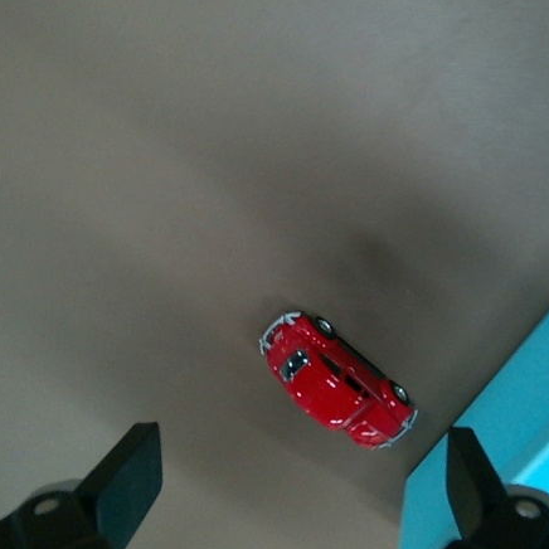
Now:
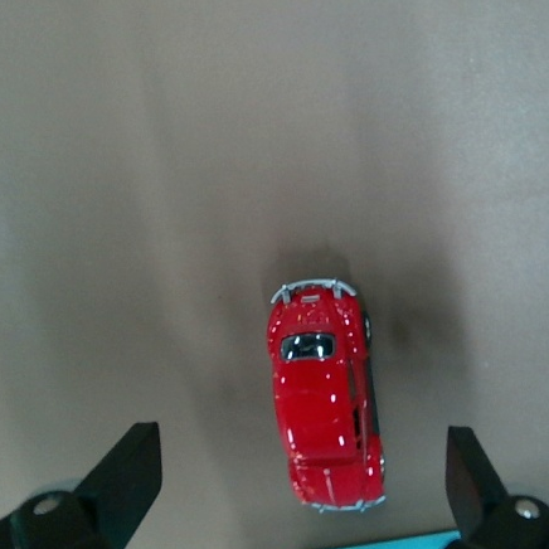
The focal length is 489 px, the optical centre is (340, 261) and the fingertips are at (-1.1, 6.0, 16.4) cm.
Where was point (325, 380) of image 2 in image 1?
[318, 376]
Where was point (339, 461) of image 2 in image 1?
[365, 412]
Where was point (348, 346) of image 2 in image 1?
[316, 348]
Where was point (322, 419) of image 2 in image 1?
[335, 398]
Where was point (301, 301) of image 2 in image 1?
[275, 341]
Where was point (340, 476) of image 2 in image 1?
[375, 419]
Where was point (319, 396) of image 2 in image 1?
[322, 387]
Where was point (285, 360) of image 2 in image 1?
[290, 380]
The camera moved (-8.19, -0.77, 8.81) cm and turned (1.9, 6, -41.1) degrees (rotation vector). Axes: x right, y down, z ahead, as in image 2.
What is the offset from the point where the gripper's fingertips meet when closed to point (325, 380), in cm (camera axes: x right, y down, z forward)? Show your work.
Same point in image 1: (318, 376)
Lens distortion: small
Without the rotation = (318, 376) rotated by (-1.9, -6, 41.1) degrees = (192, 332)
Shift in x = 192 − 325 = -133 px
Pixels from centre = 192 − 340 = -148 px
Depth = (focal length × move right − pixels from centre × move ahead) / shift = (489 × (-8.19) − (-148) × 8.81) / (-133) = (-4004.91 − (-1303.88)) / (-133) = -2701.03 / (-133) = 20.3 cm
Right of the camera = (x − centre x) × depth / focal length = (325 − 340) × 20.3 / 489 = -0.6 cm
Down from the camera = (y − centre y) × depth / focal length = (380 − 261) × 20.3 / 489 = 4.9 cm
From the fingertips = (right, down, depth) − fingertips = (-0.6, 4.9, 20.3) − (-1.1, 6.0, 16.4) = (0.5, -1.1, 3.9) cm
Between the fingers? no
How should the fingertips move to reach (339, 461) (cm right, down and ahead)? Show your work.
Same point in image 1: (365, 412)
Lens distortion: small
Without the rotation = (365, 412) rotated by (-1.9, -6, 41.1) degrees = (205, 391)
Shift in x = 205 − 339 = -134 px
Pixels from centre = 205 − 340 = -135 px
Depth = (focal length × move right − pixels from centre × move ahead) / shift = (489 × (-8.19) − (-135) × 8.81) / (-134) = (-4004.91 − (-1189.35)) / (-134) = -2815.56 / (-134) = 21.0 cm
Right of the camera = (x − centre x) × depth / focal length = (339 − 340) × 21.0 / 489 = 0.0 cm
Down from the camera = (y − centre y) × depth / focal length = (461 − 261) × 21.0 / 489 = 8.6 cm
From the fingertips = (right, down, depth) − fingertips = (0.0, 8.6, 21.0) − (-1.1, 6.0, 16.4) = (1.1, 2.6, 4.6) cm
Between the fingers? no
